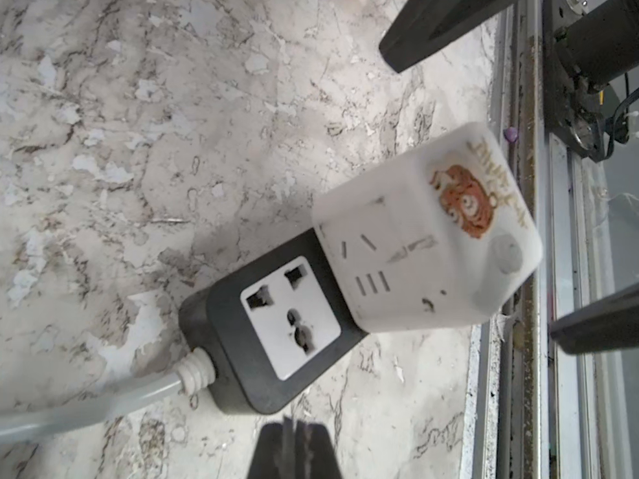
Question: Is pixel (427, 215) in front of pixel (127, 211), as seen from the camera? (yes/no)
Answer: yes

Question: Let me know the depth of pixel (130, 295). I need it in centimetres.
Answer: approx. 16.8 cm

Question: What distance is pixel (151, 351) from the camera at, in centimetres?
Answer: approx. 16.8 cm

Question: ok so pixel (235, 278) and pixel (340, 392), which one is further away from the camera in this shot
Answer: pixel (340, 392)

